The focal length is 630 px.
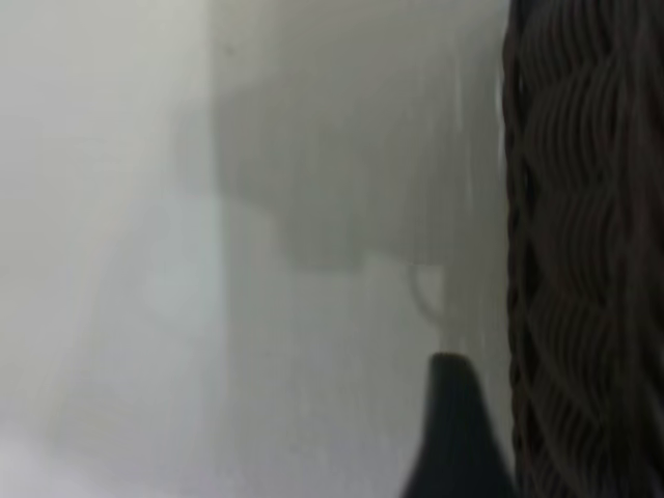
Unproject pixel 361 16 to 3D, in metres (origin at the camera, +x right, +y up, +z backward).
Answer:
(0.006, 0.068, -0.179)

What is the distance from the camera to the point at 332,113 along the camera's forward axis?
0.180 meters

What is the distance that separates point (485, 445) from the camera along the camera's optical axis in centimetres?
9.4

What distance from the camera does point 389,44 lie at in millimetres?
179

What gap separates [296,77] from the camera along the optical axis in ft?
0.591

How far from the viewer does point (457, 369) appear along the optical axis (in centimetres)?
11.9

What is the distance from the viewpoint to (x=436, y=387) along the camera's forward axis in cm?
11.3

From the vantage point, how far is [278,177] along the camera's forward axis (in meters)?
0.180

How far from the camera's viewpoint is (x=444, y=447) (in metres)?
0.093

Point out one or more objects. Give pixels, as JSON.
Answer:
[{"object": "dark wicker wall", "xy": [585, 260]}]
